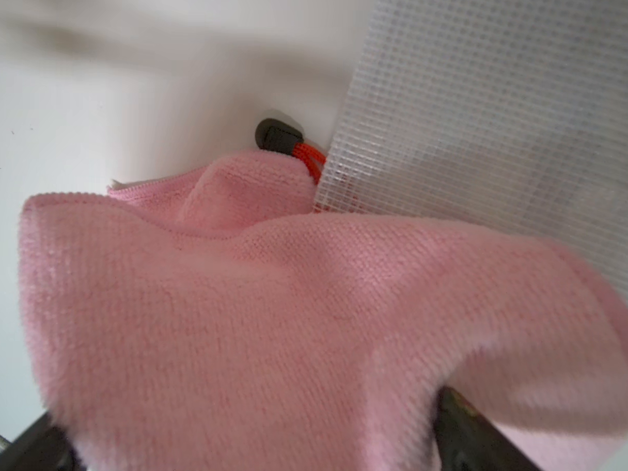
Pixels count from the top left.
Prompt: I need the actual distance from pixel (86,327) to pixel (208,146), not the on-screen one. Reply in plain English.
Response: A string stretched from pixel (86,327) to pixel (208,146) would measure 0.105 m.

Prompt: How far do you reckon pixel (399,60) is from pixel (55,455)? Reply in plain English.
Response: A string stretched from pixel (399,60) to pixel (55,455) would measure 0.156 m.

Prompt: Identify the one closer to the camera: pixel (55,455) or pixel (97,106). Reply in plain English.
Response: Between pixel (55,455) and pixel (97,106), the one closer to the camera is pixel (55,455).

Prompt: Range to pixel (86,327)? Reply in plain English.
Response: From the viewpoint of this photo, pixel (86,327) is 0.075 m away.

